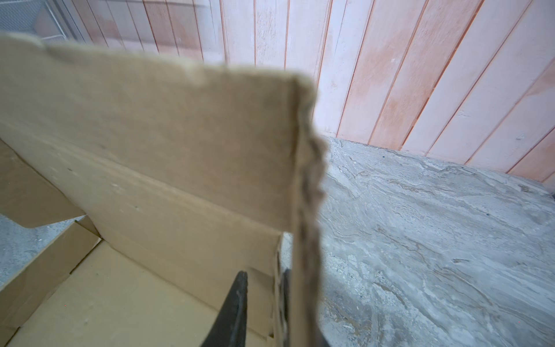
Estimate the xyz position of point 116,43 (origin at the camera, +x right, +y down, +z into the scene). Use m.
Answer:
(-0.414, -0.334, 0.549)

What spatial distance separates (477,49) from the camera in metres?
0.30

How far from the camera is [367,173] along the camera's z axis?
385 millimetres

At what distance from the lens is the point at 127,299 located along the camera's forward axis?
0.24 m

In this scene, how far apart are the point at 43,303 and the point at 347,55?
566 millimetres

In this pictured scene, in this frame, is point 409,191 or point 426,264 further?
point 409,191

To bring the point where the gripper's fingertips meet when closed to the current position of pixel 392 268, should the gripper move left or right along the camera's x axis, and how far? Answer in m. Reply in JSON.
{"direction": "right", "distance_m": 0.178}

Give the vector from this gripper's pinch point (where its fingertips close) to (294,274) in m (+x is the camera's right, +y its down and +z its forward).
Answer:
(0.013, -0.012, -0.019)

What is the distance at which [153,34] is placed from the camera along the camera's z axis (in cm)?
49.0

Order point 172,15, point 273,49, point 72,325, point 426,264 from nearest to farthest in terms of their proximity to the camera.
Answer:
point 72,325, point 426,264, point 273,49, point 172,15

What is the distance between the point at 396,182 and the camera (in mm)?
369

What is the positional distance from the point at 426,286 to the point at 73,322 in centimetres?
42.9

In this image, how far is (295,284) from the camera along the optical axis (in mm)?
73

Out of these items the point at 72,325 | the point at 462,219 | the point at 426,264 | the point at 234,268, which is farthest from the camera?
the point at 462,219

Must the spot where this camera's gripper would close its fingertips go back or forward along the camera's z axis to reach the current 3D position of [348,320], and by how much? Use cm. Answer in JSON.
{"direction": "forward", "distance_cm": 13.4}

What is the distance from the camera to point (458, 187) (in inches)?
14.03

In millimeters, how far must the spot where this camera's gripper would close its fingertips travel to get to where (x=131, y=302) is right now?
238

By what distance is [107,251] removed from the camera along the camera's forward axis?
0.896 feet

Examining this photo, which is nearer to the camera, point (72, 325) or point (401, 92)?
point (72, 325)

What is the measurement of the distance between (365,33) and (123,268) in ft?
1.67

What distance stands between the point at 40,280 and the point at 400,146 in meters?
0.62

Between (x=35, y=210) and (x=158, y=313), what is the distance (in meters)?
0.17

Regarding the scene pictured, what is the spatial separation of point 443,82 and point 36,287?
0.65m

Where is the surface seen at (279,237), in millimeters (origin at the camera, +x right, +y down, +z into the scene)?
(7, 27, 83)

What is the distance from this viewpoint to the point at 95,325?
0.722 ft

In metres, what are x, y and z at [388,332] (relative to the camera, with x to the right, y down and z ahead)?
(0.141, 0.173, 0.220)

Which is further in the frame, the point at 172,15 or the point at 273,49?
the point at 172,15
